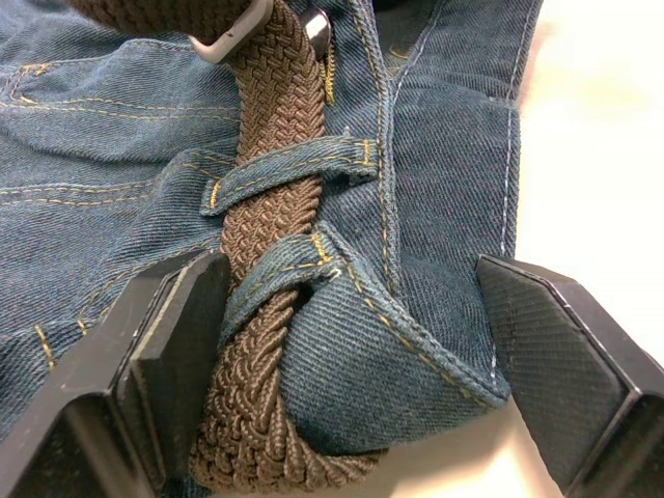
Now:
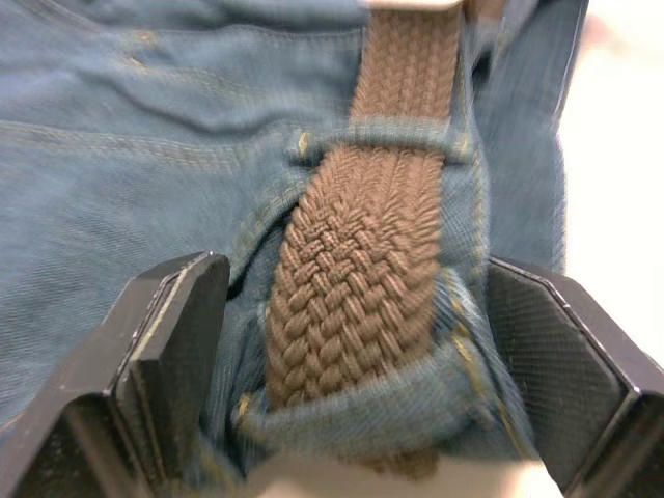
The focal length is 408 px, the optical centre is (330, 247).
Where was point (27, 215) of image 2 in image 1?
out of view
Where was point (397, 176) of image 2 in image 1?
moved
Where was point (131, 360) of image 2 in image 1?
on the gripper
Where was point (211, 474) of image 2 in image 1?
out of view
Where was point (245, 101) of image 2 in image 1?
[148, 124]
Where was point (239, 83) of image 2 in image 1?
[140, 106]
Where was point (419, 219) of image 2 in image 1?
moved
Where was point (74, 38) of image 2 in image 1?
out of view
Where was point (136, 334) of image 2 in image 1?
on the gripper
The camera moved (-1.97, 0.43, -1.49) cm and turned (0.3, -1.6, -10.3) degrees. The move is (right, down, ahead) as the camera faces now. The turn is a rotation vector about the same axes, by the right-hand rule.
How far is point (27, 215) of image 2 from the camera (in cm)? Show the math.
Same point in image 1: out of view, so can't triangulate
Depth ≈ 13.7 cm
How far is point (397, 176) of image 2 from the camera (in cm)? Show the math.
Same point in image 1: it moved, so can't triangulate
Depth ≈ 10.2 cm
